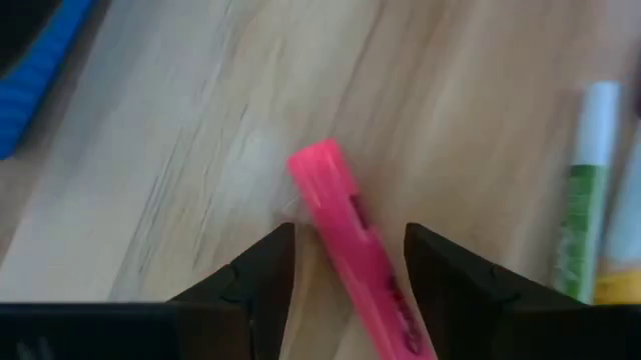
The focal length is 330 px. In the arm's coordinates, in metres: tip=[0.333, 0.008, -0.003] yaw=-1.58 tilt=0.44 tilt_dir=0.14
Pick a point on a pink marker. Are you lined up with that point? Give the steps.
Pink marker: at (357, 245)
Going straight down, the gripper lands at: (352, 239)
Gap right in the image ~ 0.001 m
Gap up in the image ~ -0.001 m
Image right, in the arm's axes = (cos(yaw), sin(yaw)) = (cos(-1.58), sin(-1.58)) = (-0.009, -1.000)
Image up, in the arm's axes = (-sin(yaw), cos(yaw)) = (1.000, -0.009)
Move = gap right * image right + gap up * image up = 0.001 * (-0.009, -1.000) + (-0.001) * (1.000, -0.009) = (-0.001, -0.001) m
New position = tip + move = (0.333, 0.008) + (-0.001, -0.001) = (0.332, 0.007) m
Distance to move = sqrt((-0.001)**2 + (-0.001)**2) = 0.001 m
Lined up (within 0.02 m)? 0.001 < 0.02, so yes
